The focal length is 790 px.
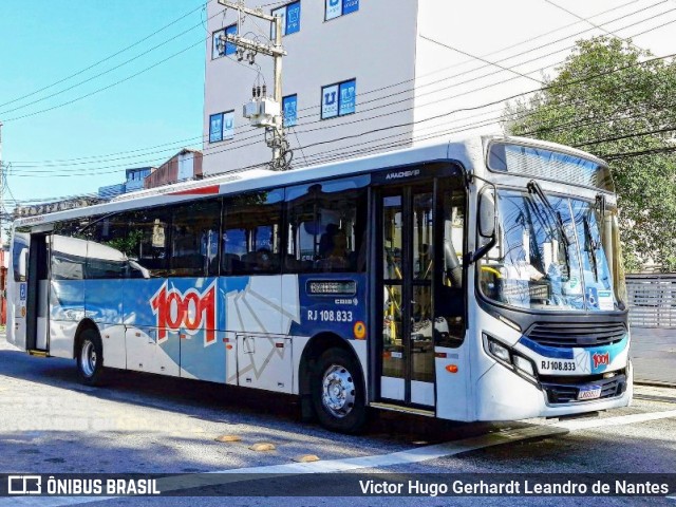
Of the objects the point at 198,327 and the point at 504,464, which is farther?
the point at 198,327

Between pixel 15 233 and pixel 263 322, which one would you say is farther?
pixel 15 233

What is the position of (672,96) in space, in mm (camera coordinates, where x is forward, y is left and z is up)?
(23500, -9997, 4691)

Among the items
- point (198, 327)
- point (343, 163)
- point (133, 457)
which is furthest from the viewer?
point (198, 327)

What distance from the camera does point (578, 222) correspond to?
8.60 m

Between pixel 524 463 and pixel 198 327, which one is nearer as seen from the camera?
pixel 524 463

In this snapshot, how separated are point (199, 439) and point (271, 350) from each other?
71.5 inches

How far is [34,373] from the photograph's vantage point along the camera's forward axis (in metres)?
15.8

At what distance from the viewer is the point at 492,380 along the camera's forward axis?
7.68 metres

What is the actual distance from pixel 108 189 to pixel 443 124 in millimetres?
32668

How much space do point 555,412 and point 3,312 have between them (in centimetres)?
3274

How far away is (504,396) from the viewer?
767 cm

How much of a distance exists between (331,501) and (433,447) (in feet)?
8.40

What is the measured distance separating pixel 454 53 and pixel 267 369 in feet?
66.8

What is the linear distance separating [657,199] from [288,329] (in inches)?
653

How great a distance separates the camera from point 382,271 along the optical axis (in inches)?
352

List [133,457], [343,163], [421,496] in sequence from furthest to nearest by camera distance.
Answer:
[343,163]
[133,457]
[421,496]

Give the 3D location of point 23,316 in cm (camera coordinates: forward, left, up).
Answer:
(1570, 628, -126)

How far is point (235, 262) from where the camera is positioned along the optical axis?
1095 cm

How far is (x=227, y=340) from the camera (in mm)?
11016

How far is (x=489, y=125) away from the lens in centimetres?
2897

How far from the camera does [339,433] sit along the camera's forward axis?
9.27 meters

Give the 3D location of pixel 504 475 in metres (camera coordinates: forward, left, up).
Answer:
(7.29, -1.54, -2.06)
